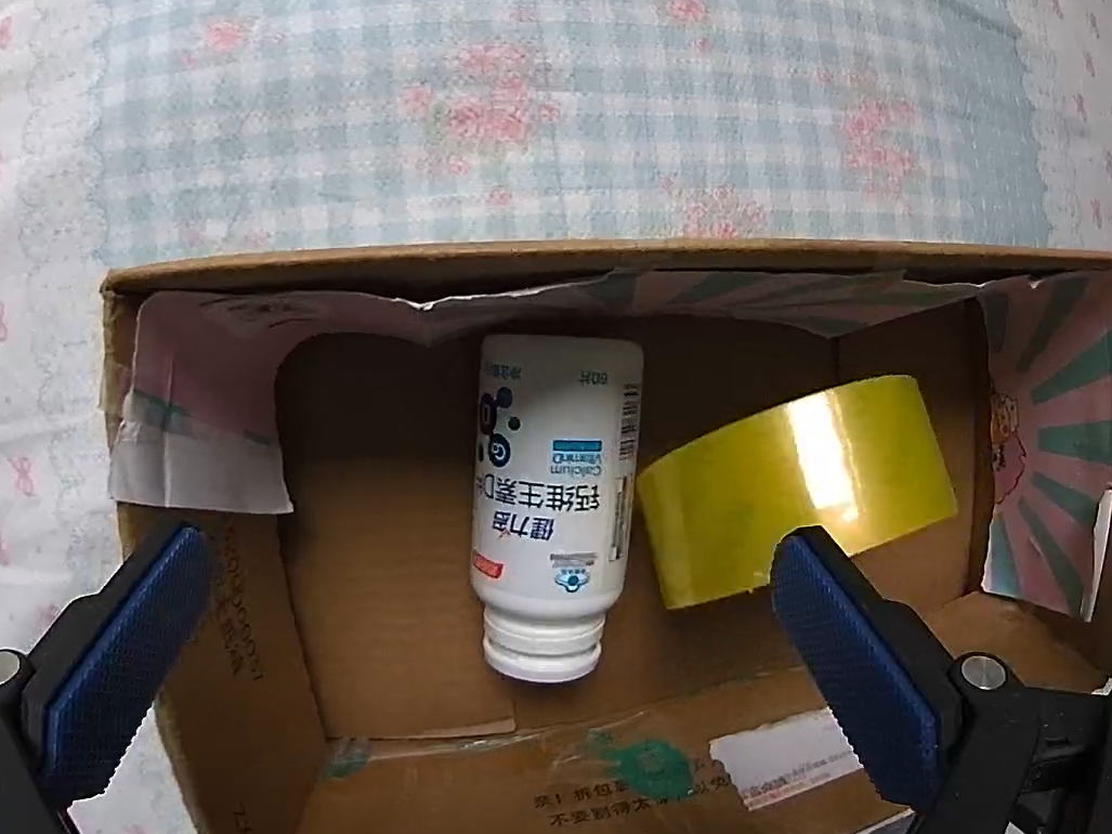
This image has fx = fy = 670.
Of the pair the cardboard box seen at (x=364, y=773) and the yellow tape roll, the one farther out is the cardboard box.
The estimated width of the white pill bottle is 4.6 centimetres.
The white pill bottle appears at a camera distance of 18.1 centimetres.
